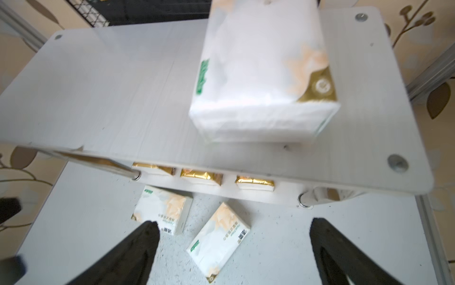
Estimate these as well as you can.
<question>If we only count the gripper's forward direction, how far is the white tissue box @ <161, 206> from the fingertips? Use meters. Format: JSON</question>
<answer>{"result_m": 0.244}</answer>
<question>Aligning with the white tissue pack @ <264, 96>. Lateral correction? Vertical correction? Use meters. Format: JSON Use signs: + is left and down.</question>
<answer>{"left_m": -0.018, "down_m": -0.068}</answer>
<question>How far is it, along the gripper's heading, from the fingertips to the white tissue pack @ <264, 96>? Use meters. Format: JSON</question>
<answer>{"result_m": 0.029}</answer>
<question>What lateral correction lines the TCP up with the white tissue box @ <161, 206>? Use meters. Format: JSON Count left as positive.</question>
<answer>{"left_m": 0.188}</answer>
